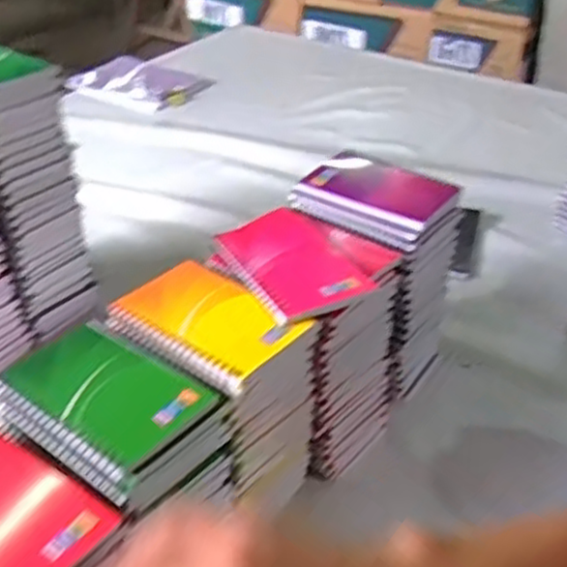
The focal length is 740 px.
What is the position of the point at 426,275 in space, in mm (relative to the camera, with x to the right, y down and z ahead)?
(139, -8, 715)

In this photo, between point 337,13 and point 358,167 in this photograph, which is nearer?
point 358,167

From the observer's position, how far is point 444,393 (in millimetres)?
758

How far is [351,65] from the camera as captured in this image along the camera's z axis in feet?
4.819

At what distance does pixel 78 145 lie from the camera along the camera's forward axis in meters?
1.187

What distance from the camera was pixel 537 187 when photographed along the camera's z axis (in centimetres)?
104.6

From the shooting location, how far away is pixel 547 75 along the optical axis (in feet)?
5.984

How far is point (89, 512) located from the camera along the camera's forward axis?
1.358 ft

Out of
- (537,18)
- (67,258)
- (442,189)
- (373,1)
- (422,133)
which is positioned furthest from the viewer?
(373,1)

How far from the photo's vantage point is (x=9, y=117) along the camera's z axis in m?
0.703

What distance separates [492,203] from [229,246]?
554 millimetres

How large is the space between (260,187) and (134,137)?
8.85 inches

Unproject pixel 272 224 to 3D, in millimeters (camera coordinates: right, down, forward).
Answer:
(-9, -48, 614)

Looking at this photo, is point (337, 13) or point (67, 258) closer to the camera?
point (67, 258)

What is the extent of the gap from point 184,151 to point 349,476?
67.4 cm

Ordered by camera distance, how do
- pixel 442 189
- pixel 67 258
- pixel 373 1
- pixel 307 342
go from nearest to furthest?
1. pixel 307 342
2. pixel 442 189
3. pixel 67 258
4. pixel 373 1

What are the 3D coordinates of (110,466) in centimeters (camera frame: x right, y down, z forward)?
(-10.0, 10.6, 43.0)

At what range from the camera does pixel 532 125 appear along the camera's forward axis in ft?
4.006

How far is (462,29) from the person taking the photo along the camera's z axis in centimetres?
185.1

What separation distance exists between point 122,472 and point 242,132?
875 mm

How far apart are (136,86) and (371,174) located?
88.5 centimetres

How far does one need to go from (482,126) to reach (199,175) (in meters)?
0.456
